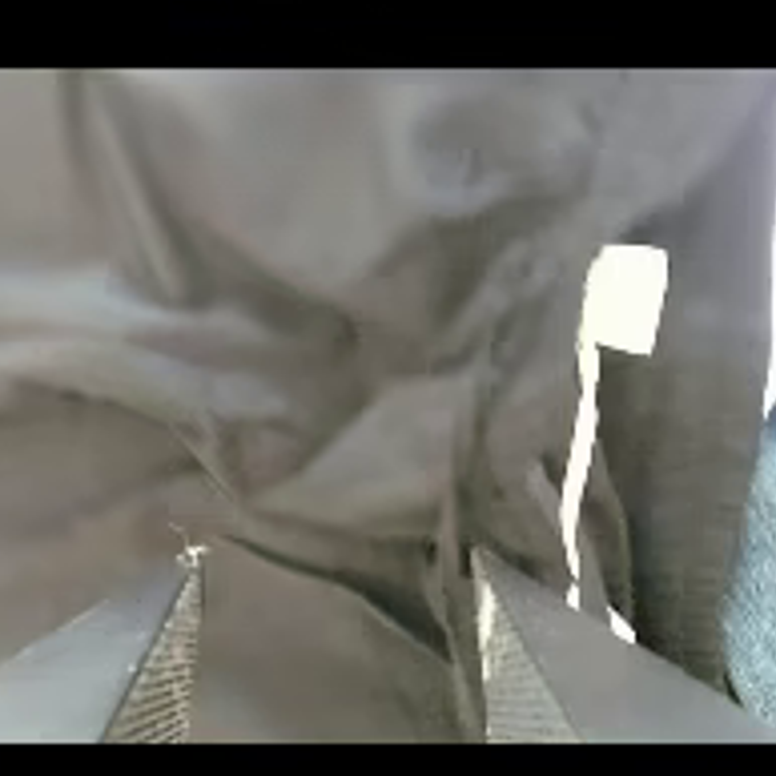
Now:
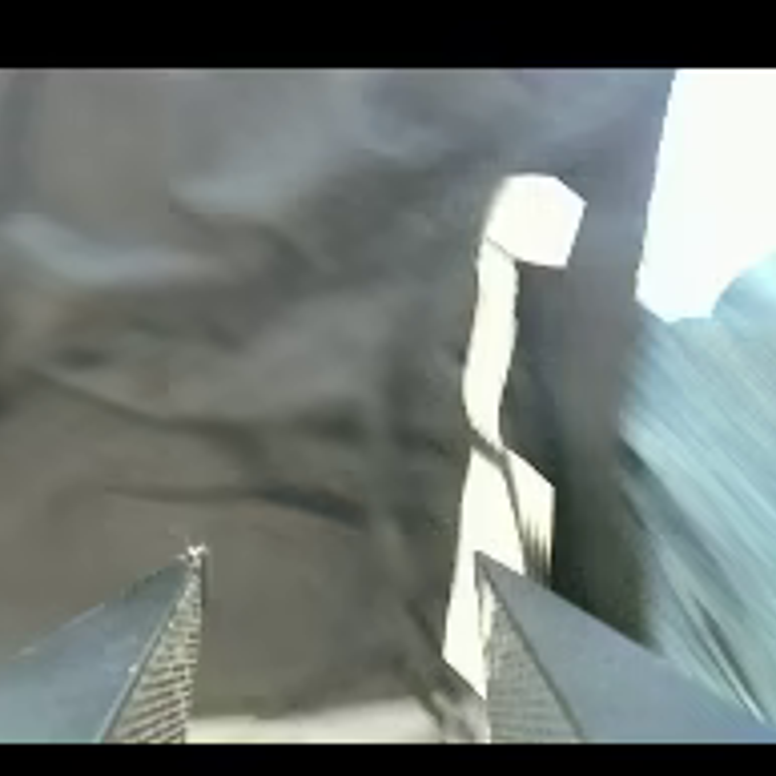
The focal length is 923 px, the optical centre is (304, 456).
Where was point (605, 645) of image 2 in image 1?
on the gripper
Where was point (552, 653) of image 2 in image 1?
on the gripper
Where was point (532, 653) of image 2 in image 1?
on the gripper
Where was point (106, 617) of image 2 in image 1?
on the gripper
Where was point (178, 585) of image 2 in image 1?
on the gripper
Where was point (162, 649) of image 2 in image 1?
on the gripper
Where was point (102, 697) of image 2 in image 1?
on the gripper
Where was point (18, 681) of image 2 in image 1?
on the gripper
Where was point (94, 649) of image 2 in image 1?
on the gripper
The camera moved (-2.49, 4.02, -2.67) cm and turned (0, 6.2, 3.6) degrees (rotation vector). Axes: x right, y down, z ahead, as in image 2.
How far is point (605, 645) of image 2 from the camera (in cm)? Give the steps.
In image 1: it moves with the camera, so can't triangulate
Depth ≈ 12.6 cm
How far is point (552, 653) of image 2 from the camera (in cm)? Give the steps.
In image 1: it moves with the camera, so can't triangulate
Depth ≈ 12.5 cm
